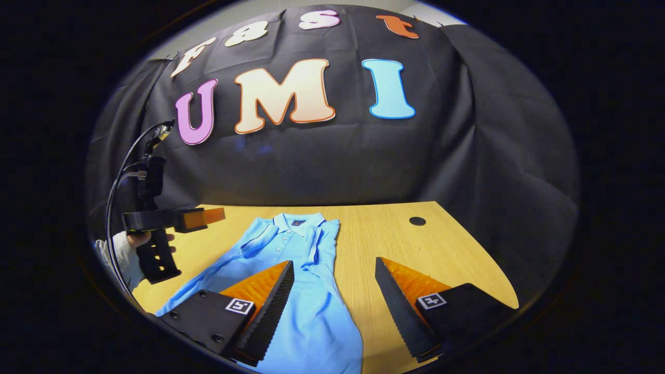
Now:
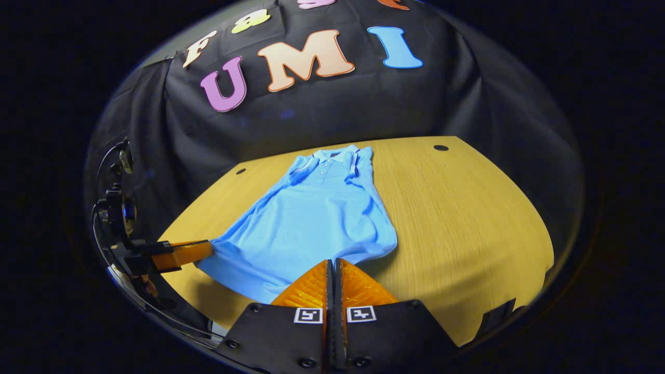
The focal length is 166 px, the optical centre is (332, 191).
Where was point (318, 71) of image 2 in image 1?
[292, 115]
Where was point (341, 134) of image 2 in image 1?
[309, 196]
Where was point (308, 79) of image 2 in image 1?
[280, 124]
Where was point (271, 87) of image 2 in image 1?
[238, 127]
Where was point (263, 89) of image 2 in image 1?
[230, 128]
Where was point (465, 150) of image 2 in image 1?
[445, 223]
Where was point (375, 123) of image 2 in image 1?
[347, 186]
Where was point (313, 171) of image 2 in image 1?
[269, 244]
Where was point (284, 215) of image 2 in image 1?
hidden
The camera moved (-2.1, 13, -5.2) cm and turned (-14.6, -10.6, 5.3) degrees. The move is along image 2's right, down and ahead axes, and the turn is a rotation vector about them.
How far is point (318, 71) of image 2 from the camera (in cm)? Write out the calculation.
In image 1: (292, 115)
Lens distortion: too large to triangulate
Depth by eye ~ 47.4 cm
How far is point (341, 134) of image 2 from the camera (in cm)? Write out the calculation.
In image 1: (309, 196)
Lens distortion: too large to triangulate
Depth by eye ~ 65.5 cm
